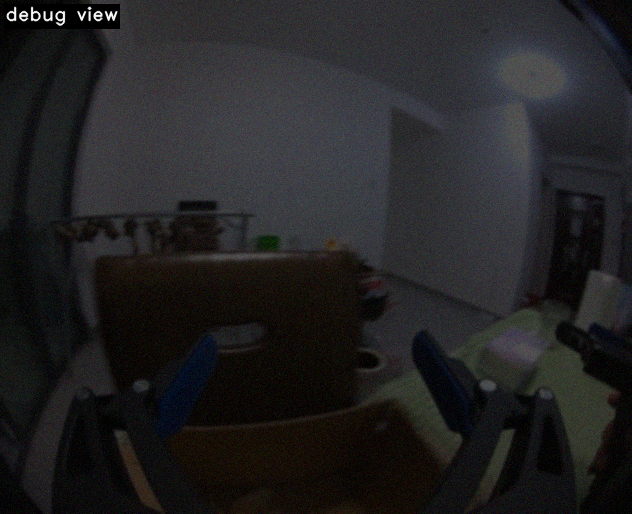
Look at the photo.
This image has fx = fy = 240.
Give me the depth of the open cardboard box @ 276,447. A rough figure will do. 0.2 m.
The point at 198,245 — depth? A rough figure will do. 1.4 m.
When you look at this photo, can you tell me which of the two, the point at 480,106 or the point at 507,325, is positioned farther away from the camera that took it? The point at 480,106.
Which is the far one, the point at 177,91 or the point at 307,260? The point at 177,91.
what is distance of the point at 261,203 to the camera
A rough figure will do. 2.0 m.
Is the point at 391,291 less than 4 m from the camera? Yes.
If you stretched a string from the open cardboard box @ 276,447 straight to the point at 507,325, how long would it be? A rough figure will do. 0.7 m.
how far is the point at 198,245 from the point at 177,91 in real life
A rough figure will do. 1.5 m.
